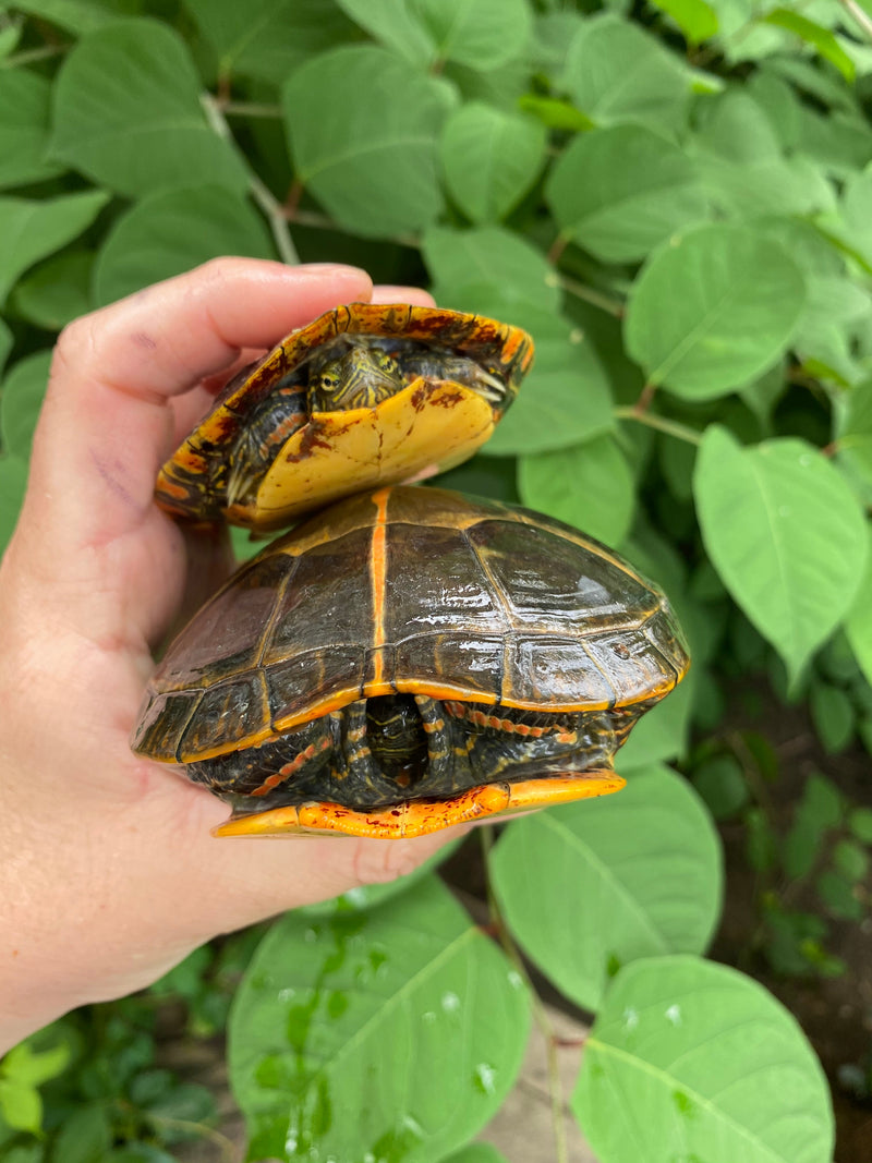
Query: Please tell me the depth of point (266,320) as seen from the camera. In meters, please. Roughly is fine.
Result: About 0.23 m.
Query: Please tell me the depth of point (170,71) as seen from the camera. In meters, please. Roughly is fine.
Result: About 0.27 m.
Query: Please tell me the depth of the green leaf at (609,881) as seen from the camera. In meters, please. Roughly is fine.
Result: About 0.29 m.
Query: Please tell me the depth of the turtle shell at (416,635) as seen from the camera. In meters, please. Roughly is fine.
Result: About 0.19 m.
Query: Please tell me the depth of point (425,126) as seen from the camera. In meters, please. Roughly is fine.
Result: About 0.29 m.
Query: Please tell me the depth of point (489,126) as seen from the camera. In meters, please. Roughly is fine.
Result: About 0.28 m.
